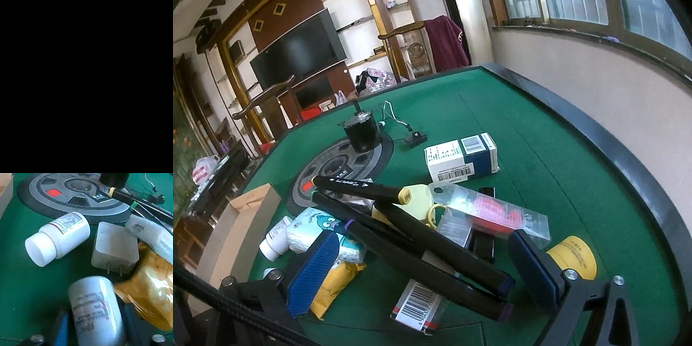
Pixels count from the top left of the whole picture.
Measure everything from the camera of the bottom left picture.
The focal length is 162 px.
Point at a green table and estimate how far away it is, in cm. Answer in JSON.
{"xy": [3, 294], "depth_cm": 12.7}
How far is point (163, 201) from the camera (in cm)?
31.2
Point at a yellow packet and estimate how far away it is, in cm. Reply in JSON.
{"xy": [151, 294], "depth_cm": 12.6}
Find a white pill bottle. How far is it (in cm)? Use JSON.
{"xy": [98, 315], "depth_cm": 10.1}
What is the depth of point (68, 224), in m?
0.15
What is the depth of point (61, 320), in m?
0.10
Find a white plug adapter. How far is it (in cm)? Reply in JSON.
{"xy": [115, 247], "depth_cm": 15.6}
